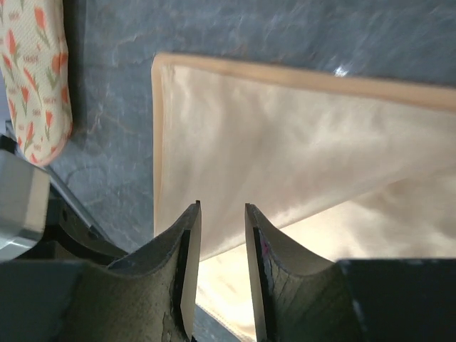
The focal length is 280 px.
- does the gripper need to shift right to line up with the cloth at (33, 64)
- no
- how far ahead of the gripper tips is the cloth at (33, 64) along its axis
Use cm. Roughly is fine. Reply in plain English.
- Approx. 23cm.
